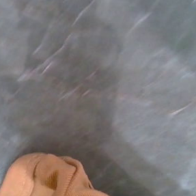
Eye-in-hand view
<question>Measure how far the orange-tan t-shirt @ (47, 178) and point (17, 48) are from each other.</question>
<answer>roughly 5.2 cm</answer>
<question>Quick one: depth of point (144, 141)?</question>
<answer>roughly 11.8 cm</answer>
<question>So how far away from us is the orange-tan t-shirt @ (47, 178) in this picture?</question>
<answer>roughly 10.5 cm</answer>
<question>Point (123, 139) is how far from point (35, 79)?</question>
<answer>roughly 4.5 cm</answer>
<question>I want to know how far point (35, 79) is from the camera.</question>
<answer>roughly 10.4 cm</answer>
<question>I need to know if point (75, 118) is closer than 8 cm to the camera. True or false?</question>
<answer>false</answer>
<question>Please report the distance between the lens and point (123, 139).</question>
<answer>roughly 11.6 cm</answer>
